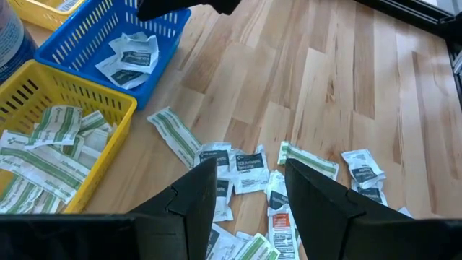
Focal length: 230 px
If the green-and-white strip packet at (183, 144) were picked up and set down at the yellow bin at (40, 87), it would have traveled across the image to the left.
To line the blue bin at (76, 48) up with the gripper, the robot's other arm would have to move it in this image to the right.
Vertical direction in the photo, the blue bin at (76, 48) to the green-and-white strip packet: down.
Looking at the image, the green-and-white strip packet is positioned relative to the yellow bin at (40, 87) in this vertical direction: down.
